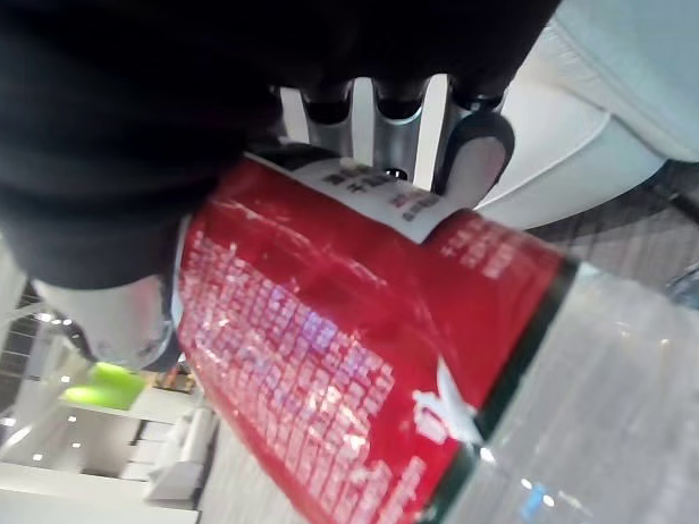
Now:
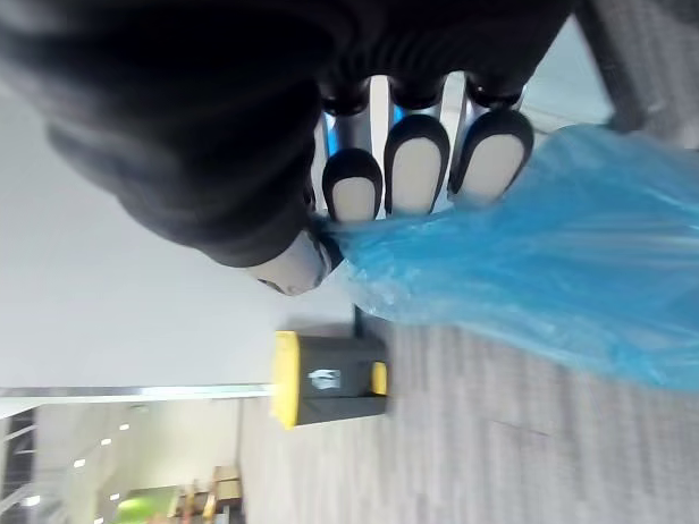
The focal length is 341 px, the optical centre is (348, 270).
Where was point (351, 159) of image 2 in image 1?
moved
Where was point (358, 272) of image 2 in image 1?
moved
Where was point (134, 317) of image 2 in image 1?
hidden
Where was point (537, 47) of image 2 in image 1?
on the gripper
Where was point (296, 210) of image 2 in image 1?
on the gripper
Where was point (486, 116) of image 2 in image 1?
on the gripper
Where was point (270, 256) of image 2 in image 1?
on the gripper
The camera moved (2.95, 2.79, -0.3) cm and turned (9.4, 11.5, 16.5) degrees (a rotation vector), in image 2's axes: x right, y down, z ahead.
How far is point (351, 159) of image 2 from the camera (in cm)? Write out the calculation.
In image 1: it moved, so can't triangulate
Depth by eye ≈ 9.0 cm
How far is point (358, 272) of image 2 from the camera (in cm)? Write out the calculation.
In image 1: it moved, so can't triangulate
Depth by eye ≈ 11.9 cm
